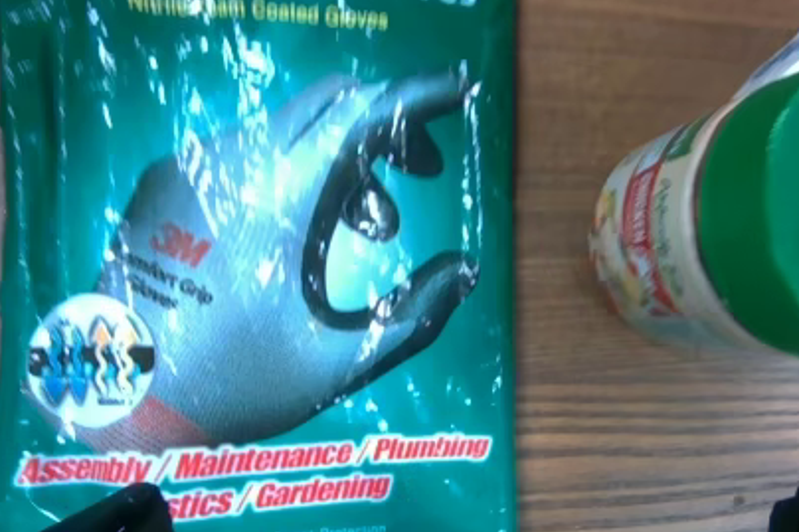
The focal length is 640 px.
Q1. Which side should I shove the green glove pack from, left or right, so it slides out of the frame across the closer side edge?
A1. right

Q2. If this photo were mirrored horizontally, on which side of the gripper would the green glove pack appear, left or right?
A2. right

